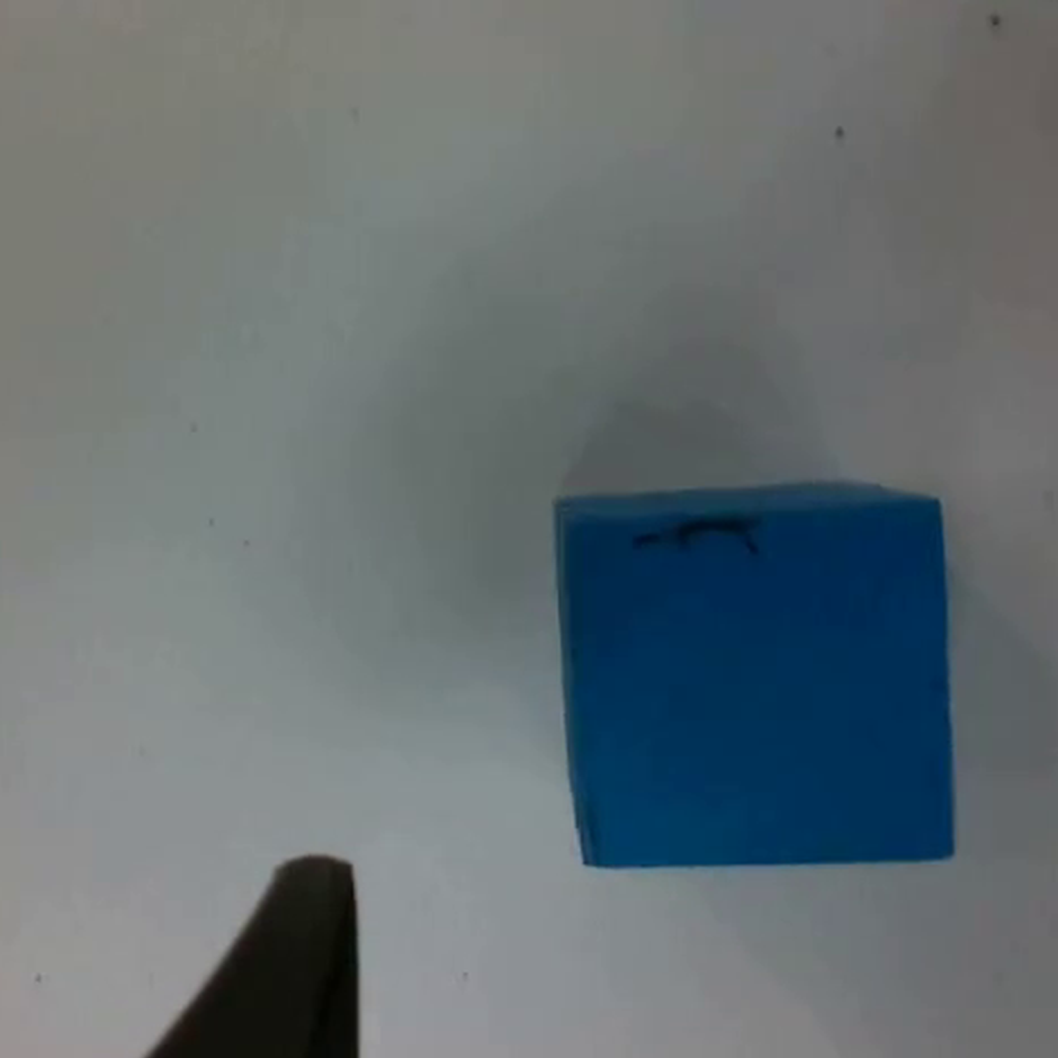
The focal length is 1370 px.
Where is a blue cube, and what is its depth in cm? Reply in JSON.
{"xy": [757, 678], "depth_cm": 18.7}
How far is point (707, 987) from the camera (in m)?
0.241
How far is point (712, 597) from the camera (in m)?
0.187
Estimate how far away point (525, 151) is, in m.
0.228
